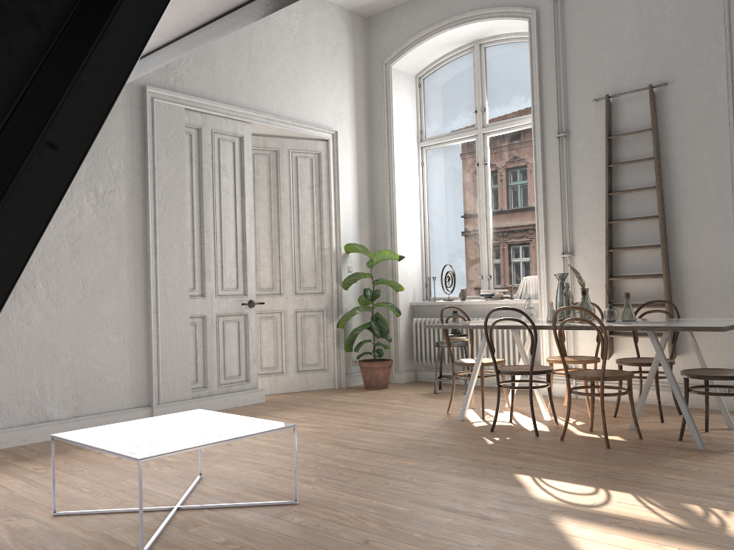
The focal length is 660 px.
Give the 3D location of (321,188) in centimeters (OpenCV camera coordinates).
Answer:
(-51, -97, 739)

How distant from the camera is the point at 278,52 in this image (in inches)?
273

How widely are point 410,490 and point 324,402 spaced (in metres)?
3.04

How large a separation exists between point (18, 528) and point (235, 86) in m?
4.63

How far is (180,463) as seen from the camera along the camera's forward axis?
4.16 meters

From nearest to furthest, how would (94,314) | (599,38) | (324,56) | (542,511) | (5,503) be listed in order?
(542,511) < (5,503) < (94,314) < (599,38) < (324,56)

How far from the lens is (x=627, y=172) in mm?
5903

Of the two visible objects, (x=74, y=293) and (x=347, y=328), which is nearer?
(x=74, y=293)

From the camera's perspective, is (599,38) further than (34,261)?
Yes

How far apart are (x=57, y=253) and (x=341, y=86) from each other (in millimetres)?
3869

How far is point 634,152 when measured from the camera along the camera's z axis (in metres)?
5.86

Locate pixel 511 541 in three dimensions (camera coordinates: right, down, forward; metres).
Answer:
(0.59, 1.09, 2.68)

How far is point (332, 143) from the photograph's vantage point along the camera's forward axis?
7.48m

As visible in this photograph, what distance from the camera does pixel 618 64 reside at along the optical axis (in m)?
5.96

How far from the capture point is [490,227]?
7417 millimetres

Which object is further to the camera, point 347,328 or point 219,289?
point 347,328

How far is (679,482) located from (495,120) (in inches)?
192

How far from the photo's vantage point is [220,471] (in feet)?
12.9

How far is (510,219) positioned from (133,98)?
404 cm

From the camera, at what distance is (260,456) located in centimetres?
427

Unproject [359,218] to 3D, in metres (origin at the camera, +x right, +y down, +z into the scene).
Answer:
(-0.09, -0.67, 7.77)

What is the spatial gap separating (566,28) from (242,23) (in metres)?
4.02

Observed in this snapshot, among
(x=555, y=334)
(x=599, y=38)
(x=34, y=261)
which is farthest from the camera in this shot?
(x=599, y=38)
